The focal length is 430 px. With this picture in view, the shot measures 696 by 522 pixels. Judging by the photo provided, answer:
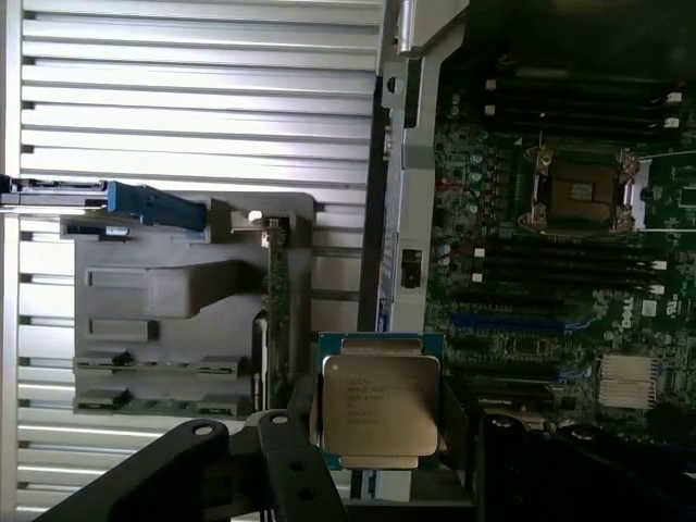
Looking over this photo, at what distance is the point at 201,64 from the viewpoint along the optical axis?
1.261ft

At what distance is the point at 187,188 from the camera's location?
15.39 inches

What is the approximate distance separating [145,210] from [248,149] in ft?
0.52

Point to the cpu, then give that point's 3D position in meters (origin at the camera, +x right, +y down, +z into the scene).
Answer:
(380, 404), at (0.011, 0.045, 0.140)

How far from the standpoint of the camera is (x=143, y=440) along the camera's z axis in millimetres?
399

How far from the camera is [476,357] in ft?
1.22

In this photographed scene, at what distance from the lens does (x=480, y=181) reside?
362 mm

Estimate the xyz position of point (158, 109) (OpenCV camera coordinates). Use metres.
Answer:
(-0.173, -0.143, 0.388)

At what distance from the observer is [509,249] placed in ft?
1.19

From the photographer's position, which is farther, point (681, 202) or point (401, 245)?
point (681, 202)

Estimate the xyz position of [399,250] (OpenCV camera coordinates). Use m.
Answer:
(0.026, -0.008, 0.216)

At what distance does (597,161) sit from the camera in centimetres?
35.8

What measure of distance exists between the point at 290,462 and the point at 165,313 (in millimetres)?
187

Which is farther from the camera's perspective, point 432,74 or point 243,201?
point 243,201

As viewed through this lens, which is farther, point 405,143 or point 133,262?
point 133,262

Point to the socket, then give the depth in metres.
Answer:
[576, 195], 0.360 metres

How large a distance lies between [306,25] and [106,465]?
45.1cm

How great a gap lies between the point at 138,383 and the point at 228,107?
0.27 metres

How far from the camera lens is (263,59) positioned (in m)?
0.38
